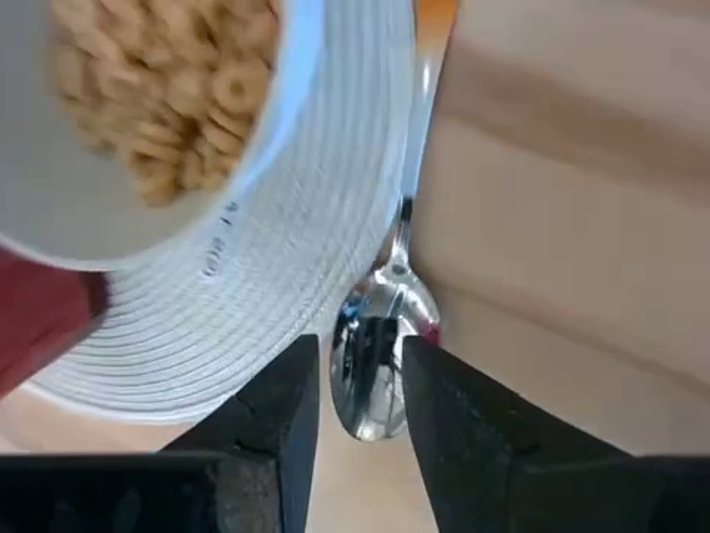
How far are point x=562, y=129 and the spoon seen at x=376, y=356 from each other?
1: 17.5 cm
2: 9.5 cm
2
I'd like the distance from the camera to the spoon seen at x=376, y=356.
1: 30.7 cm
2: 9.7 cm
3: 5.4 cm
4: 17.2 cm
4
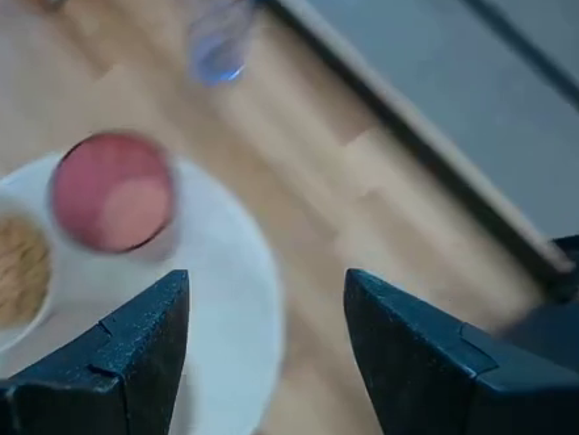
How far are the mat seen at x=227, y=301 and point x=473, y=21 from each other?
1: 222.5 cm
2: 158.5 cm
2
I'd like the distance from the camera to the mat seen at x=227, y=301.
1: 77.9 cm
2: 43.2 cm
2
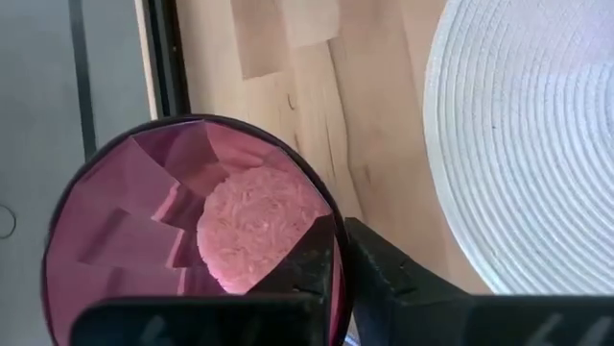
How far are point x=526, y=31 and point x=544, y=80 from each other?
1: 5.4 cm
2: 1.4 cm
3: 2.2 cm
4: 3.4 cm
4
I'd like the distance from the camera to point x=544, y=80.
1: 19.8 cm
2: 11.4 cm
1
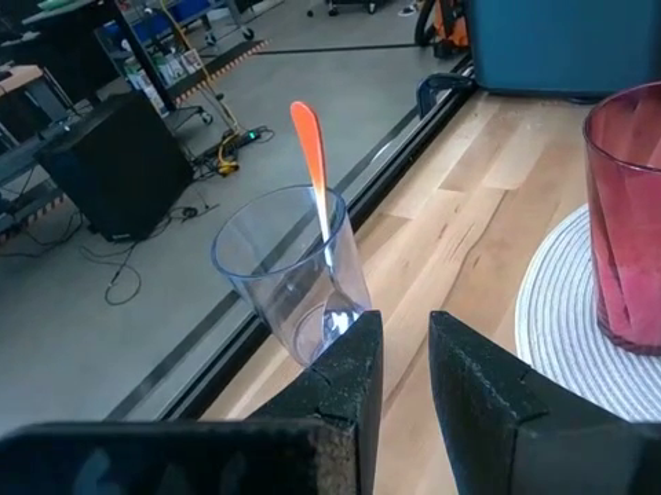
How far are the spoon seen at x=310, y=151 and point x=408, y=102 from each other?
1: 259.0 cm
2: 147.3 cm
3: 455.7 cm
1
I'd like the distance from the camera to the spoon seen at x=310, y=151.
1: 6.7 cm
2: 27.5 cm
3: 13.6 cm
2
